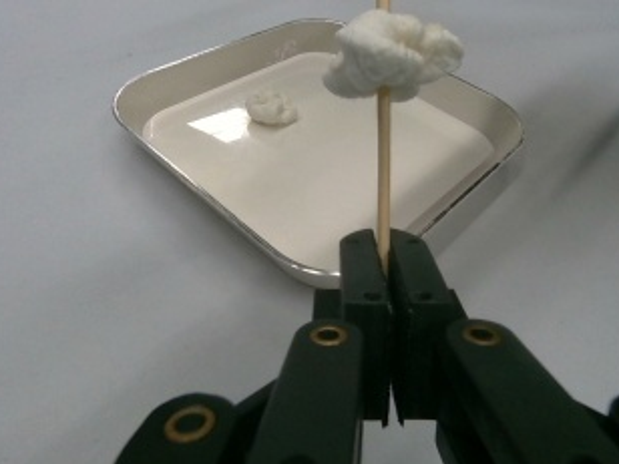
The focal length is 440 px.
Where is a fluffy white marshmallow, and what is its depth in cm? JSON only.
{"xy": [270, 107], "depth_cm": 20.9}
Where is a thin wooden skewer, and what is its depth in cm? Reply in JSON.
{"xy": [384, 97], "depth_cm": 10.2}
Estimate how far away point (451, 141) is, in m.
0.223
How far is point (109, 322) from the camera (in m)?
0.143
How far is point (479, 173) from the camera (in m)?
0.206
